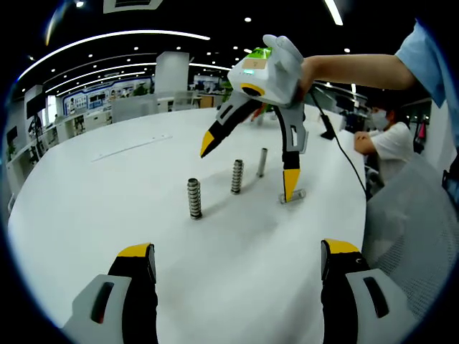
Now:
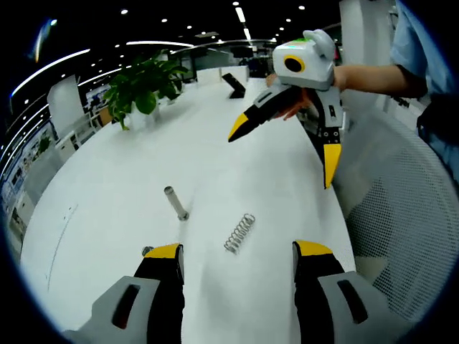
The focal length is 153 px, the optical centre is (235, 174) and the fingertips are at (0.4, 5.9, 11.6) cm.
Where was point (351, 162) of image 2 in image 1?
[386, 209]
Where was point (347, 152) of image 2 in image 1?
[384, 200]
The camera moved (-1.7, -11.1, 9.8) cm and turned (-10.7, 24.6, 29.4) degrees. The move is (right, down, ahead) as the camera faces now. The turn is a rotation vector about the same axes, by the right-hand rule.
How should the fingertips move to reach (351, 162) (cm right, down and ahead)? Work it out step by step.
Same point in image 1: (386, 209)
Lens distortion: too large to triangulate
Depth by eye ≈ 21.3 cm
Right of the camera ≈ 20.5 cm
Down from the camera ≈ -2.1 cm
From the fingertips = (right, down, depth) - fingertips = (20.5, -2.1, 21.3) - (0.4, 5.9, 11.6) = (20.1, -8.0, 9.7) cm
Would closing now pinch that exact spot? no
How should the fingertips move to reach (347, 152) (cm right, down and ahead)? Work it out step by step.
Same point in image 1: (384, 200)
Lens distortion: too large to triangulate
Depth by eye ≈ 22.5 cm
Right of the camera ≈ 20.6 cm
Down from the camera ≈ -4.1 cm
From the fingertips = (right, down, depth) - fingertips = (20.6, -4.1, 22.5) - (0.4, 5.9, 11.6) = (20.2, -10.0, 10.9) cm
Would closing now pinch that exact spot? no
